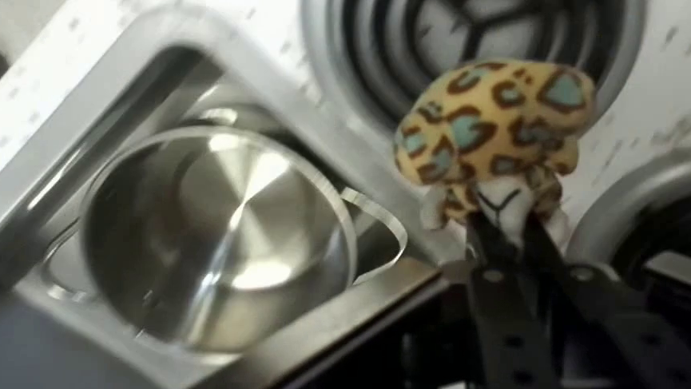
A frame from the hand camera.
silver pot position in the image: (218, 240)
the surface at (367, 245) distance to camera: 0.29 meters
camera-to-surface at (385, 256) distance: 0.29 meters
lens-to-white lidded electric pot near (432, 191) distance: not in the image
